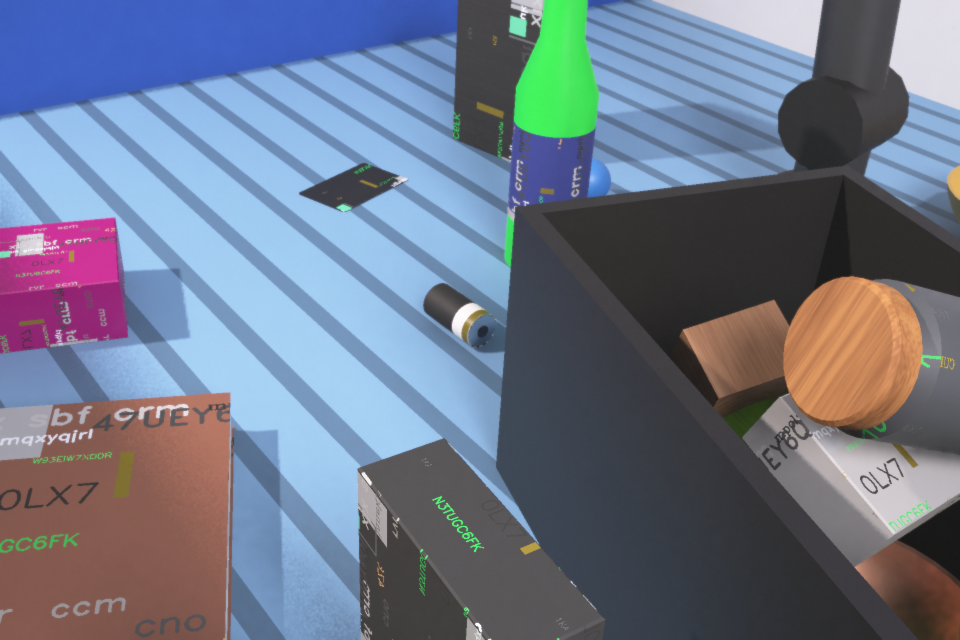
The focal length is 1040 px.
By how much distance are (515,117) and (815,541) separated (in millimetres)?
481

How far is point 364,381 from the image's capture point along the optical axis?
0.67m

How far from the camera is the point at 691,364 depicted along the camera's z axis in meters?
0.48

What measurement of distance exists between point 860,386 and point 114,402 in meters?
0.41

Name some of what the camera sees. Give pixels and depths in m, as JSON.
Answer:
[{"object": "battery", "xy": [459, 315], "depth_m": 0.704}, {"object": "jar", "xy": [878, 362], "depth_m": 0.375}]

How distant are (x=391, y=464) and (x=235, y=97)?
800mm

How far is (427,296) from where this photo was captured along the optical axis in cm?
72.6

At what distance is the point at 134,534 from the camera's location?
1.680 feet

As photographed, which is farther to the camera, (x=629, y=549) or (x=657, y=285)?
(x=657, y=285)

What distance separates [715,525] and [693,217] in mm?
216

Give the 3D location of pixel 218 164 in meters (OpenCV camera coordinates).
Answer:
(-0.236, -0.141, 0.938)

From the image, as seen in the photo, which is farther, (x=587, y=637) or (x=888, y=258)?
(x=888, y=258)

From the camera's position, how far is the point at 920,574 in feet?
1.66

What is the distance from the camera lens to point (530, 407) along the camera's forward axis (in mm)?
538

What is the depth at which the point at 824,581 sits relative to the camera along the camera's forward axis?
318 millimetres

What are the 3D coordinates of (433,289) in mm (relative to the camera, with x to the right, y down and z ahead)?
(-33, -21, 726)

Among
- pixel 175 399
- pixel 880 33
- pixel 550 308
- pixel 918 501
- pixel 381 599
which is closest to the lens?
pixel 381 599

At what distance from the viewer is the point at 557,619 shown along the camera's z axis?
1.009ft
